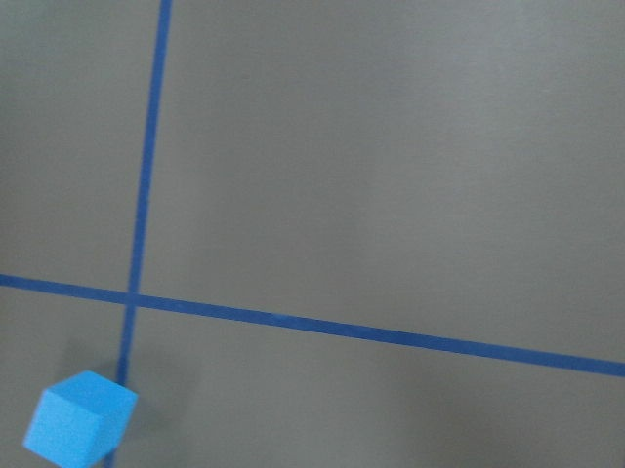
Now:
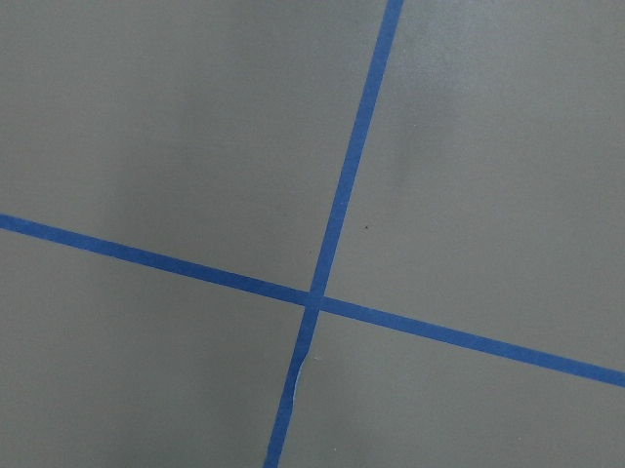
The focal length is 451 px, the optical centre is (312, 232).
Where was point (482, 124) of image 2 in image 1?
out of view
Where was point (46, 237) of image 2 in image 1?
[240, 319]
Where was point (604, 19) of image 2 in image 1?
out of view
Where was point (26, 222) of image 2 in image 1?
[223, 308]
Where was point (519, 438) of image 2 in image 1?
out of view
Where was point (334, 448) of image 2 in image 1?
out of view
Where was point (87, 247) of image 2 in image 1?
[276, 326]
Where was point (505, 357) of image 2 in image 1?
out of view
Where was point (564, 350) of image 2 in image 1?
out of view
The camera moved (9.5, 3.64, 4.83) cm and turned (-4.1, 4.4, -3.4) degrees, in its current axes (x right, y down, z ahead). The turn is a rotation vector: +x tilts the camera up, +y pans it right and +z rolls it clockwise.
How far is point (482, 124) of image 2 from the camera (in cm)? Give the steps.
In image 1: out of view, so can't triangulate
Depth ~ 30.0 cm
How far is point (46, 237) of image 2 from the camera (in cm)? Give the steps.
In image 1: (240, 319)
Lens distortion: small
Corrected for the turn = (240, 319) rotated by (4.1, -4.4, 3.4) degrees = (201, 282)
Shift in x = 201 - 46 = 155 px
Pixels from centre = 201 - 312 = -111 px
Depth = (focal length * move right - pixels from centre * move ahead) / shift = (451 * 9.5 - (-111) * 4.83) / 155 = (4284.5 - (-536.13)) / 155 = 4820.63 / 155 = 31.1 cm
